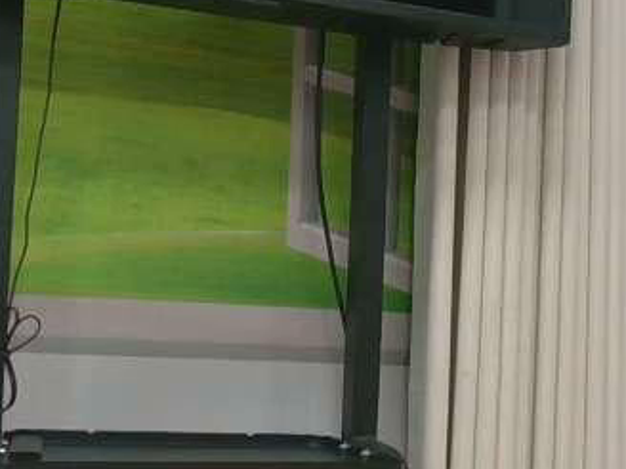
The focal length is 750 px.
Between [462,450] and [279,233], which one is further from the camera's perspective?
[279,233]

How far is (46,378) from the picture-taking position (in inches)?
41.48

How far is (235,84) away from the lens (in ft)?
3.924

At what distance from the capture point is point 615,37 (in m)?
1.242

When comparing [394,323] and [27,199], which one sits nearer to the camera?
[27,199]

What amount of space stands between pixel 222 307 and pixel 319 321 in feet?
0.525

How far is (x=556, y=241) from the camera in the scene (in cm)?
117.5

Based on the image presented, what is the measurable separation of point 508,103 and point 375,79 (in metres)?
0.204

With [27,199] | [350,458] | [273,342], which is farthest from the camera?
[273,342]

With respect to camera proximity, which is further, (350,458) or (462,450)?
(462,450)

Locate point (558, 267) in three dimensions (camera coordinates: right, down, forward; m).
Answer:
(0.362, 0.054, 1.171)

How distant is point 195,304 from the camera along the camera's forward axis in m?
1.137

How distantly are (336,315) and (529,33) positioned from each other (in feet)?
1.598

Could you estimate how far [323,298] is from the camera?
120.5 cm

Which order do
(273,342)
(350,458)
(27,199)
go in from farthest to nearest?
1. (273,342)
2. (27,199)
3. (350,458)

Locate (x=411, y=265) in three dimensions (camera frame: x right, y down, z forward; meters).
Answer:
(0.156, 0.055, 1.247)

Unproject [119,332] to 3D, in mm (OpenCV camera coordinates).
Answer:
(-292, 148, 1095)

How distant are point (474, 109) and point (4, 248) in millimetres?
698

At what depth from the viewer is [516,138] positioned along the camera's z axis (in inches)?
46.26

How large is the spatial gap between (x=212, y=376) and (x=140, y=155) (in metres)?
0.356

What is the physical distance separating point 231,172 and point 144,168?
0.136 m

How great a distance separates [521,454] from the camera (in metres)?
1.118

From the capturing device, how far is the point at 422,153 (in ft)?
3.936
